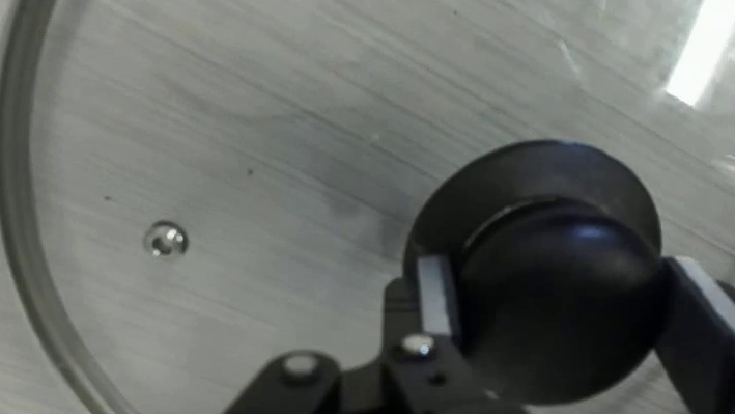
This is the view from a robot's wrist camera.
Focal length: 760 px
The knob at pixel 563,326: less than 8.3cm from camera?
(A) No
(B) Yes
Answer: (A)
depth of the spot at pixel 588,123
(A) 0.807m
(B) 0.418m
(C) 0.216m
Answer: (C)
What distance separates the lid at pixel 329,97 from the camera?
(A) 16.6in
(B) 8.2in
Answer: (B)
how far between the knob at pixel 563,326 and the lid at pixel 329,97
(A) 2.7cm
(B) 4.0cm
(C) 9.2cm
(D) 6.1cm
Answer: (C)
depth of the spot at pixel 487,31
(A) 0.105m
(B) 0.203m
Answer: (B)
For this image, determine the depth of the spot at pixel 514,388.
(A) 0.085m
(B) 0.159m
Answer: (B)
